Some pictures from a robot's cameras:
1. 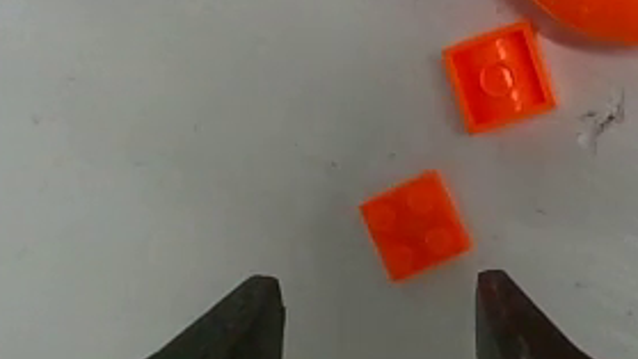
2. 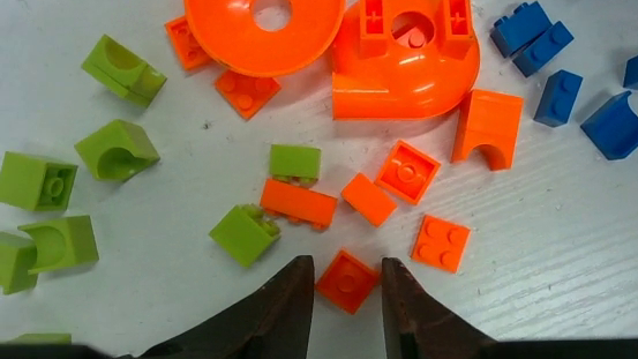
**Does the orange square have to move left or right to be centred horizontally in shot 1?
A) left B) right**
A

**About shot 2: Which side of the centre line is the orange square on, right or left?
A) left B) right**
B

